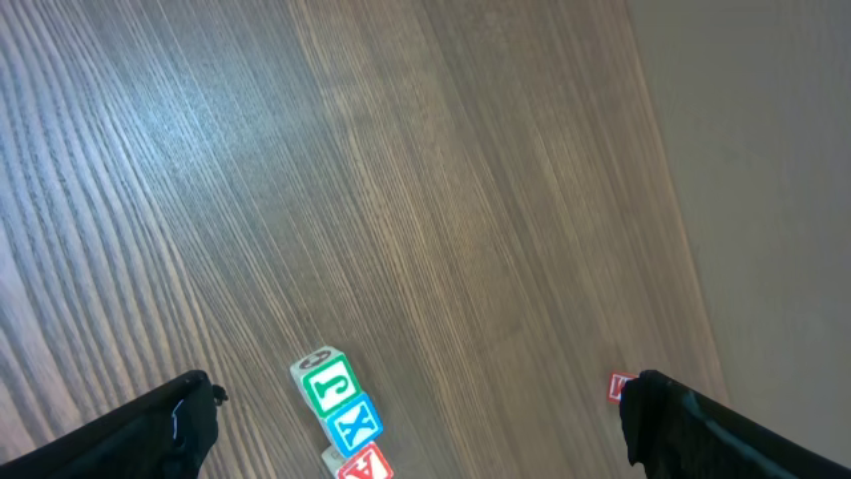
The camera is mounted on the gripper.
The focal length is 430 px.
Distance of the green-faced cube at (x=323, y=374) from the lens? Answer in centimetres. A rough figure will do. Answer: It's roughly 26 centimetres from the lens.
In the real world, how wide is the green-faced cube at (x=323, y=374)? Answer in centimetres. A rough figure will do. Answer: Roughly 3 centimetres.
